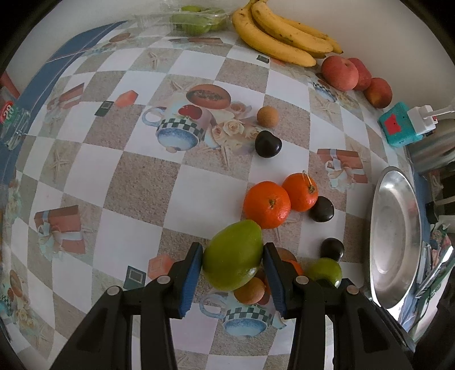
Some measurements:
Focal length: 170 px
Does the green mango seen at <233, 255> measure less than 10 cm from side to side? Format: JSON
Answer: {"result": true}
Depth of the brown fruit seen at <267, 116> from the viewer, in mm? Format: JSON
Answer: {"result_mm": 168}
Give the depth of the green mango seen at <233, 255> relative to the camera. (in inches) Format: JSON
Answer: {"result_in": 4.1}
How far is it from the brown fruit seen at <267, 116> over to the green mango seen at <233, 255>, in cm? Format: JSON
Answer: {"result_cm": 14.4}
